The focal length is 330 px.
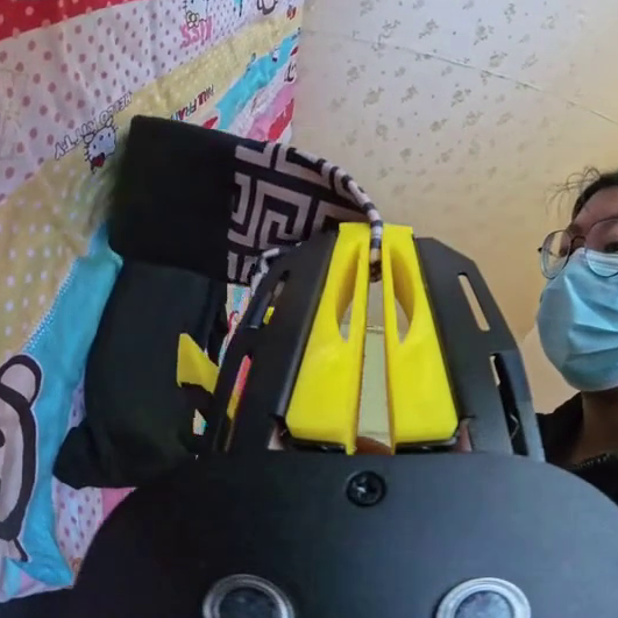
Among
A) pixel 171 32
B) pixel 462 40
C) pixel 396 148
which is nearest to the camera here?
pixel 171 32

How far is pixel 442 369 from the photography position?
7.3 centimetres

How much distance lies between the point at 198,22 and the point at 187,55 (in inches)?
2.43

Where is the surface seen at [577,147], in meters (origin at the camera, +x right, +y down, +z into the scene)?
(1.460, -0.833, 1.232)

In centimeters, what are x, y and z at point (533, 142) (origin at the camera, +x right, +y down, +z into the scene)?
(116.3, -83.8, 128.4)

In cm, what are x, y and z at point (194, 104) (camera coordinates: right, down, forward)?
(-21.9, -34.2, 49.3)

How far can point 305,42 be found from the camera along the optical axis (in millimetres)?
1087

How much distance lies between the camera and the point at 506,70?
3.331 feet

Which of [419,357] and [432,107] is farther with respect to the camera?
[432,107]

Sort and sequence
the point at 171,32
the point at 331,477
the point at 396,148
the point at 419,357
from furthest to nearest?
the point at 396,148 > the point at 171,32 > the point at 419,357 > the point at 331,477

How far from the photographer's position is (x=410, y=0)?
86.6 centimetres

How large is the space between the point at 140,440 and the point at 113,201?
0.36 m

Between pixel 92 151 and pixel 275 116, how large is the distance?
1038 millimetres

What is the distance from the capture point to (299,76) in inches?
48.08

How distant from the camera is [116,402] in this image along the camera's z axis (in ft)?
1.43

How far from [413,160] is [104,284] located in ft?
5.12

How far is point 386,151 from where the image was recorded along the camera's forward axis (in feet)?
4.90

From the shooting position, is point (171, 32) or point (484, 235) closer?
point (171, 32)

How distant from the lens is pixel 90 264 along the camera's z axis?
357 mm

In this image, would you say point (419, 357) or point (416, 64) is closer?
point (419, 357)

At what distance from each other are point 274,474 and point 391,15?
150.8 cm

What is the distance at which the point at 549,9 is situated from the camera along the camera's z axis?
0.72 m

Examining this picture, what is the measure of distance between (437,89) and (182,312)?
1.38 metres
